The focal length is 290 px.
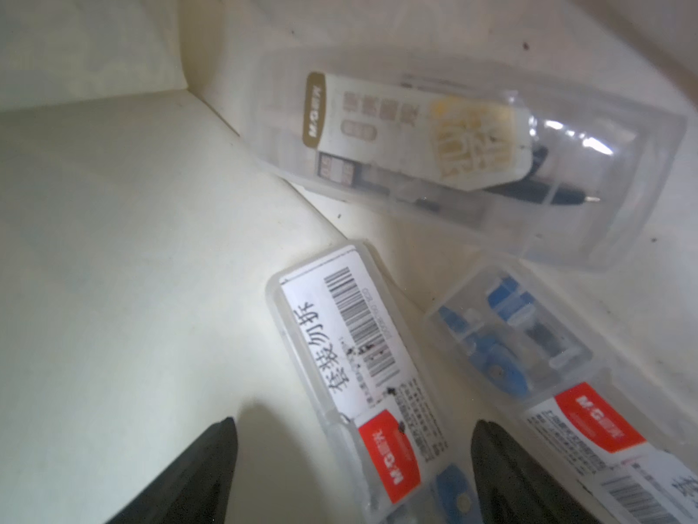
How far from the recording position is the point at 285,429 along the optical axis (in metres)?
0.103

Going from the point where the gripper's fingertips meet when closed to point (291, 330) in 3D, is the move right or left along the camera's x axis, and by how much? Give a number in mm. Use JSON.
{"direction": "left", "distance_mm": 22}

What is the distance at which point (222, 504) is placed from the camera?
0.278 ft

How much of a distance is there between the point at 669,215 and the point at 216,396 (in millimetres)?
141

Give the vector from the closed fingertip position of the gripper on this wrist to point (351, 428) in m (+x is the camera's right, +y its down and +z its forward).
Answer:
(0.000, -0.003, 0.000)

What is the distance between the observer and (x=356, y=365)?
100 mm

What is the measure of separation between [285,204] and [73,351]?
8.7 cm

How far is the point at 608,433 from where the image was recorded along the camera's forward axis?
9.2 cm

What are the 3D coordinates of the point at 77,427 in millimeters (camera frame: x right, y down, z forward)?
(-84, 48, 90)

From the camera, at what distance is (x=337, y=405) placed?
0.095 meters

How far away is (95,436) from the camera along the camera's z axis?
90 mm

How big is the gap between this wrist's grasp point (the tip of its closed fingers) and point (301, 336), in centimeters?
3.5

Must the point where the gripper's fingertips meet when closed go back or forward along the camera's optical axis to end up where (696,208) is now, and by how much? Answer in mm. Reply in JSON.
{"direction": "back", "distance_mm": 24}

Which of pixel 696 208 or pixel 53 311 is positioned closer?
pixel 696 208

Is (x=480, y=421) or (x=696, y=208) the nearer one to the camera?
(x=696, y=208)

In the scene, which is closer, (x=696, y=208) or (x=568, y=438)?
(x=696, y=208)

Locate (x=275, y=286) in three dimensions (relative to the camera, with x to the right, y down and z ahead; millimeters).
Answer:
(-27, 8, 107)

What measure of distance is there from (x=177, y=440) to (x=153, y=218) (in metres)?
0.074

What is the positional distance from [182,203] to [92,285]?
1.56 inches

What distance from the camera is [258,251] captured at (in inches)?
4.71

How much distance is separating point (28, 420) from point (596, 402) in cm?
17.5

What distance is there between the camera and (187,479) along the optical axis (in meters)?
0.068

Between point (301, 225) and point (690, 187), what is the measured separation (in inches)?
4.60

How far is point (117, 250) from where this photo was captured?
10.6 centimetres

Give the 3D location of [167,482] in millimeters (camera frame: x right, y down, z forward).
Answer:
(-42, 47, 67)
